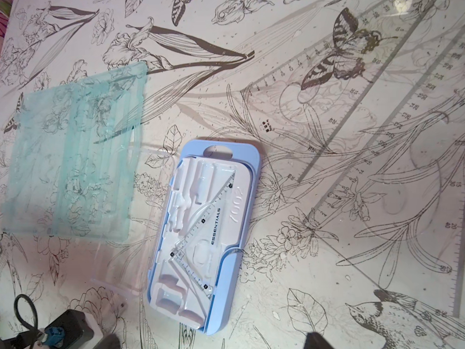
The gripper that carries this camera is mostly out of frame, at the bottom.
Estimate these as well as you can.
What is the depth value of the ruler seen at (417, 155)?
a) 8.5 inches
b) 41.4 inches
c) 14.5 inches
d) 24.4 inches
a) 8.5 inches
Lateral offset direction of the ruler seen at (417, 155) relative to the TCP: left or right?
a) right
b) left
a) right
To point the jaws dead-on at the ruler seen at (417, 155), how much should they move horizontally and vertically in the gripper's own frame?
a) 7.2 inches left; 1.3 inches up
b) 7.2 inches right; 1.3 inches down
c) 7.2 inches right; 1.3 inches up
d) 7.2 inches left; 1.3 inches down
c) 7.2 inches right; 1.3 inches up
